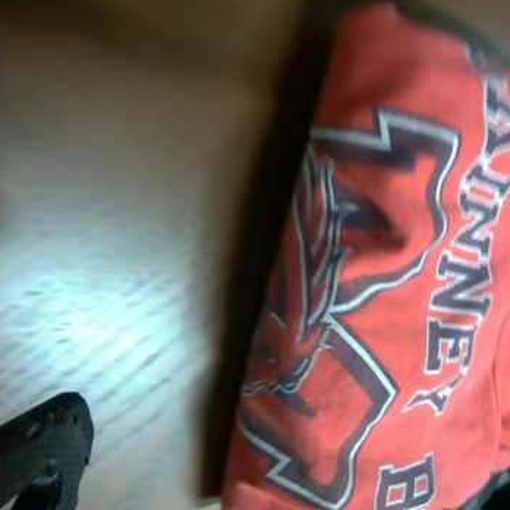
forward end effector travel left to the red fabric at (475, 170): 91 mm.
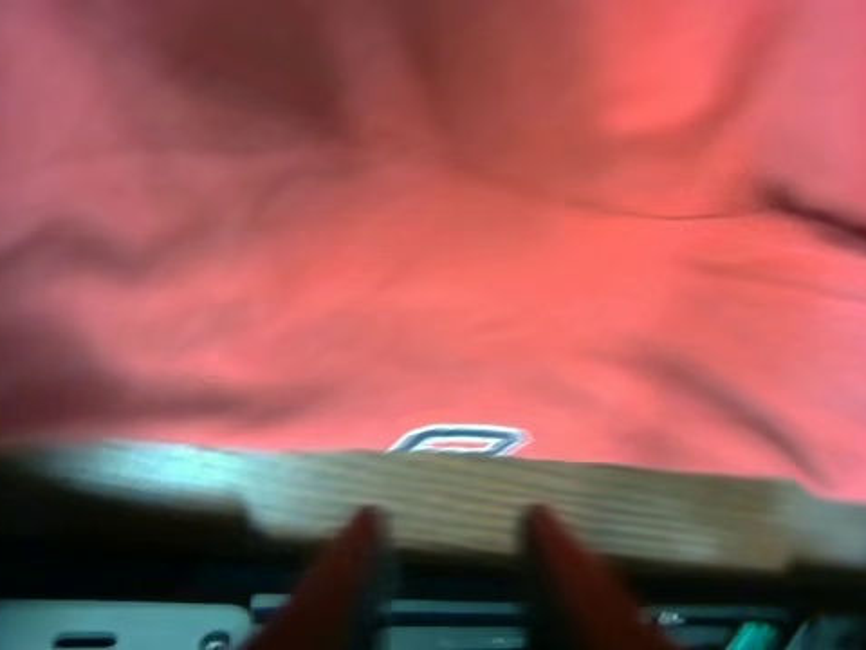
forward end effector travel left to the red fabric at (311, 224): 90 mm.
